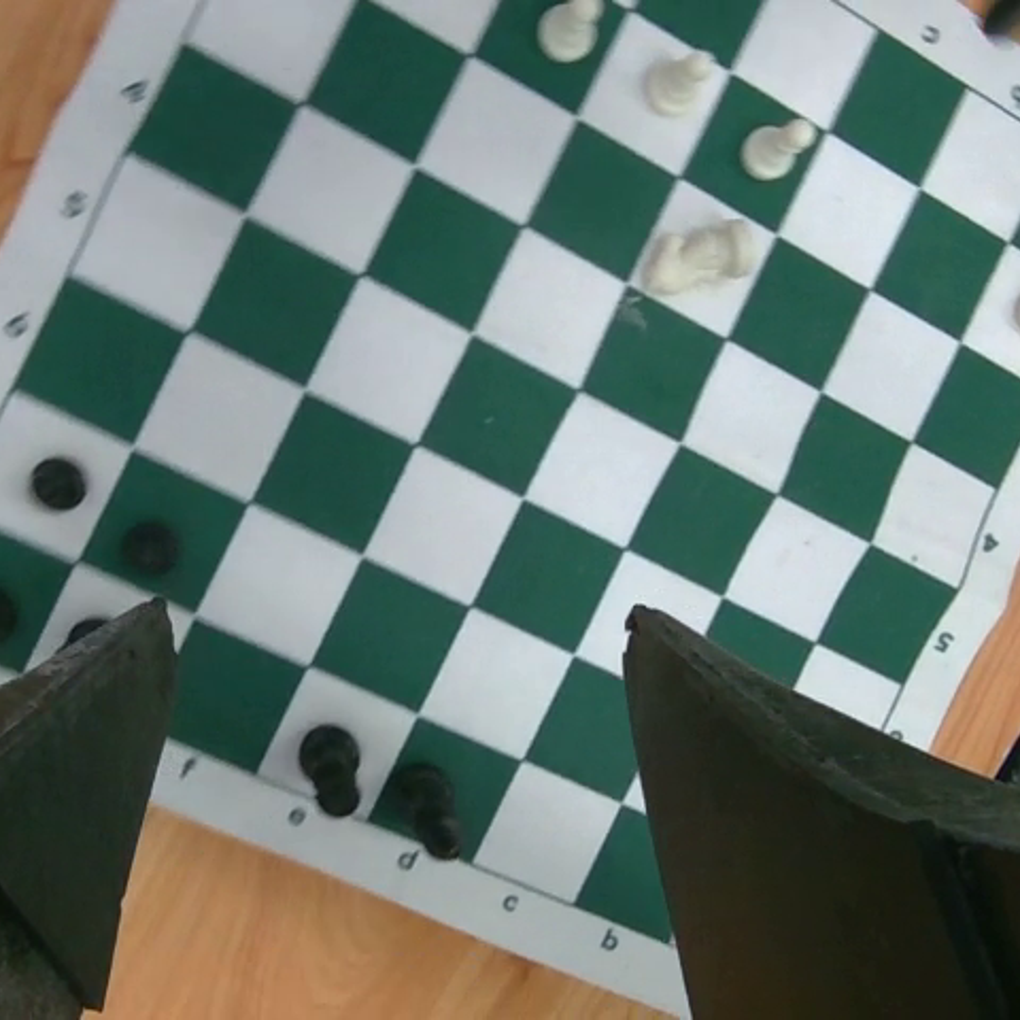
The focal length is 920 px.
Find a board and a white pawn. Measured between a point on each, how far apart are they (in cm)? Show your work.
Board: at (462, 447), depth ≈ 28.0 cm
White pawn: at (776, 147), depth ≈ 27.5 cm
Difference across the image ≈ 13.1 cm
Depth difference = 28.0 − 27.5 = 0.5 cm
Distance = √(difference across the image² + depth difference²) = √(13.1² + 0.5²) = 13.1 cm
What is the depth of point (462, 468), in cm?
28.1
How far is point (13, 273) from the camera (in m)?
0.257
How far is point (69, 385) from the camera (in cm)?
26.2
